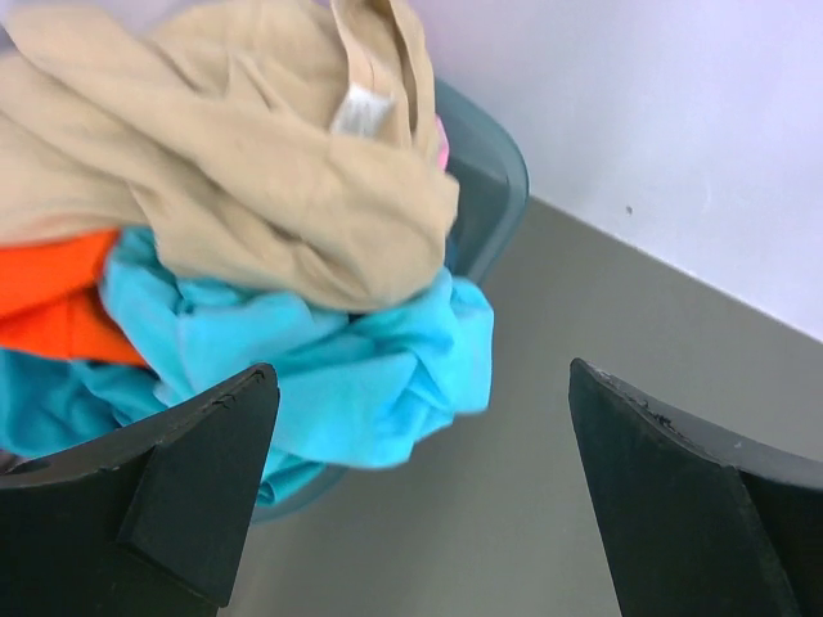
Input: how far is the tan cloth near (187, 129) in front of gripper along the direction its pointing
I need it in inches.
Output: 4.7 inches
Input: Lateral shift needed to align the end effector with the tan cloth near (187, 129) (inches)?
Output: 4.1 inches to the left
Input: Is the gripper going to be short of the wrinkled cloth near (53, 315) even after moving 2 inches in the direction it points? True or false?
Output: True
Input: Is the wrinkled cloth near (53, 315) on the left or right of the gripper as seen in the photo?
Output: Left
